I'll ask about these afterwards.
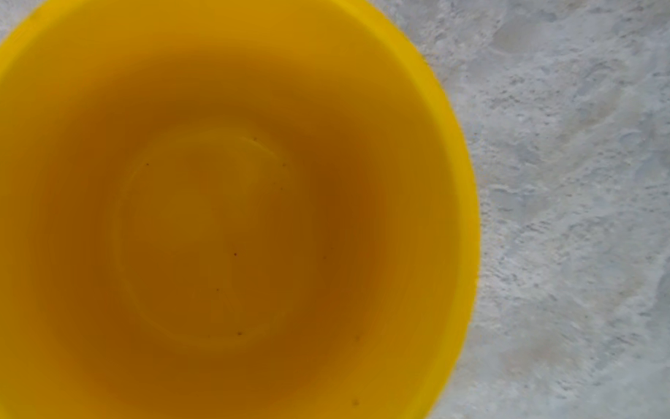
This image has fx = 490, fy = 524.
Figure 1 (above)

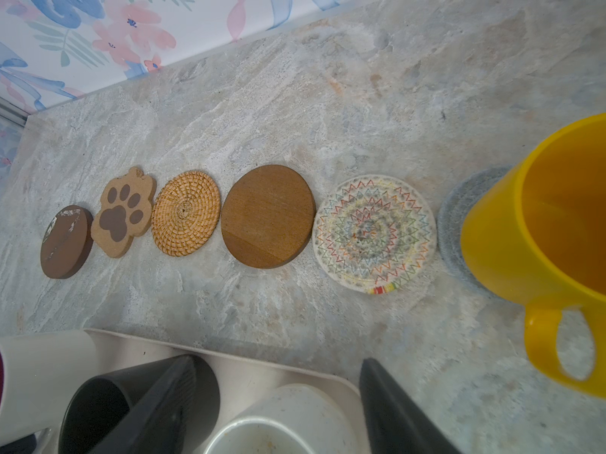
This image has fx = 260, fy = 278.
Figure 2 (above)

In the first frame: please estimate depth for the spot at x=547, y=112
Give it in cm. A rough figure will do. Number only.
20
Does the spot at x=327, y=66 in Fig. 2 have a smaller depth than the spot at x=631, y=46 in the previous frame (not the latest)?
nope
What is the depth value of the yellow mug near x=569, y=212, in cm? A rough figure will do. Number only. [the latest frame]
20
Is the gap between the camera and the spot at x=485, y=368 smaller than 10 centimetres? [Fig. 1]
nope
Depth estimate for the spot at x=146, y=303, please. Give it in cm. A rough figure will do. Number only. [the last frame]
30
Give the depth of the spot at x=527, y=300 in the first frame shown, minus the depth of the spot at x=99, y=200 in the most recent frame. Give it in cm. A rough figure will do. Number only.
-18
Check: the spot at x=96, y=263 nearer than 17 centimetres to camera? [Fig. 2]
nope
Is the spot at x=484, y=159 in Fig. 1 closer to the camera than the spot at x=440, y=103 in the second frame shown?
yep
